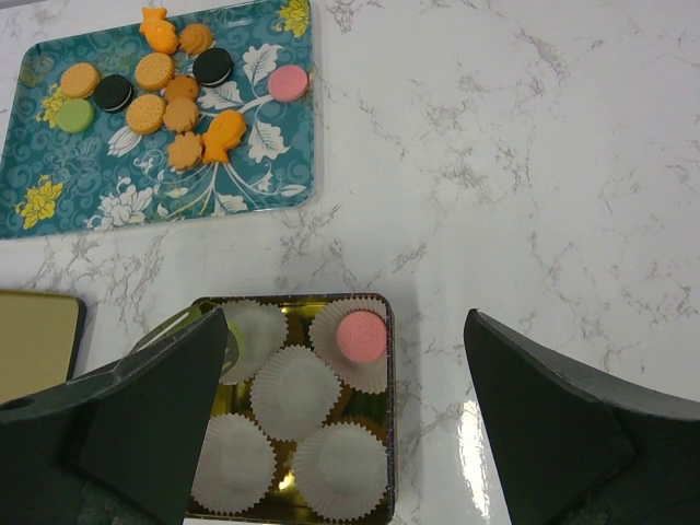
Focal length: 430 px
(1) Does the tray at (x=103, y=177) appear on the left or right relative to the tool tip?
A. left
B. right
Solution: A. left
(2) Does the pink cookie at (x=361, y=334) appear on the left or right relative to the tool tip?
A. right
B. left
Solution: A. right
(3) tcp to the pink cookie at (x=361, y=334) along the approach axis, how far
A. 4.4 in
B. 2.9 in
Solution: A. 4.4 in
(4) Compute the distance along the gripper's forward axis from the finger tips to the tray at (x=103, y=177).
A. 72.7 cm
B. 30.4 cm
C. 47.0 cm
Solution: B. 30.4 cm
